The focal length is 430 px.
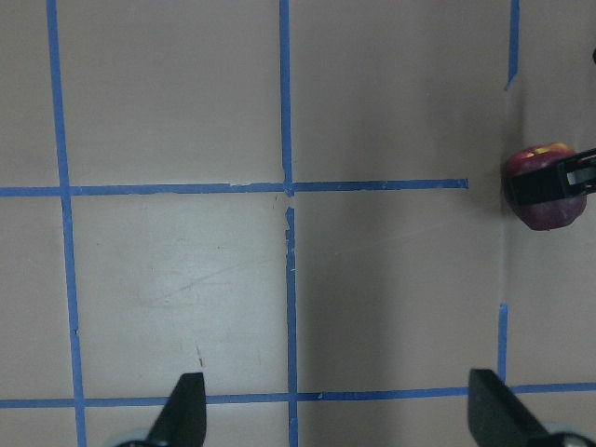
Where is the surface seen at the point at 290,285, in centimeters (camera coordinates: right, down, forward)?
(-1.1, 6.7, 47.7)

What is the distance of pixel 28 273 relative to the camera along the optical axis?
1.535 feet

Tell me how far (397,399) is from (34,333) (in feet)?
1.351

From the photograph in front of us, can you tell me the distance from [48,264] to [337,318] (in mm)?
320

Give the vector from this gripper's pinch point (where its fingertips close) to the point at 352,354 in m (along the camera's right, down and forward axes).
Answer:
(0.046, 0.088, 0.327)

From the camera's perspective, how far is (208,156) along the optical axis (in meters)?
0.460

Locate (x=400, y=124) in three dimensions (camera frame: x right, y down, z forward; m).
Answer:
(0.107, -0.108, 0.461)

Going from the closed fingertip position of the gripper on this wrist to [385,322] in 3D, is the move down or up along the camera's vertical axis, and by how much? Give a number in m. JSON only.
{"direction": "down", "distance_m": 0.052}

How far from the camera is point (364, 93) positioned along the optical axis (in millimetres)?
457

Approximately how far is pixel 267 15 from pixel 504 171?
0.297m

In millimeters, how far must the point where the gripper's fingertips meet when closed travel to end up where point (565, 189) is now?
308

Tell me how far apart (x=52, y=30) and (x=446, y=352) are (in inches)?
21.48

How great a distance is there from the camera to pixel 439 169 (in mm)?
467

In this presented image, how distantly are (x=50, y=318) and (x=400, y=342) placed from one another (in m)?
0.389

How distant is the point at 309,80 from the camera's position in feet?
1.491

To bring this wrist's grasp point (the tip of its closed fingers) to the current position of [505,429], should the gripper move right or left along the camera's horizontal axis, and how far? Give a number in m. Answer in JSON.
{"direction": "right", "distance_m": 0.044}

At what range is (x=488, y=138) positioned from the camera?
0.465m

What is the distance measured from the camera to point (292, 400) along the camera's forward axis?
0.491 metres

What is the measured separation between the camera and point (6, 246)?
0.464 m

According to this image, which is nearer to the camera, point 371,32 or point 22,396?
point 371,32

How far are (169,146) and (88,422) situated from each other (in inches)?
12.77

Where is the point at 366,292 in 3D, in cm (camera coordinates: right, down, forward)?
(7.3, 7.5, 48.0)

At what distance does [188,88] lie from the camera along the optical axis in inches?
17.79
